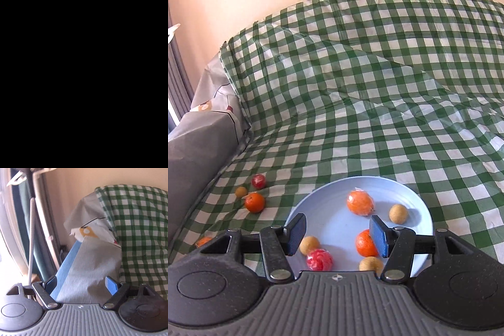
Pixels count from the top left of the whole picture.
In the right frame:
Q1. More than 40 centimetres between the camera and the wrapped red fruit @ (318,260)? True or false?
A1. False

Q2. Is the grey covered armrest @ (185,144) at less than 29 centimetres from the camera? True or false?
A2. False

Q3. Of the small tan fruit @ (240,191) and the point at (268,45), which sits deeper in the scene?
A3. The point at (268,45)

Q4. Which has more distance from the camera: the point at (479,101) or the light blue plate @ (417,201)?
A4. The point at (479,101)

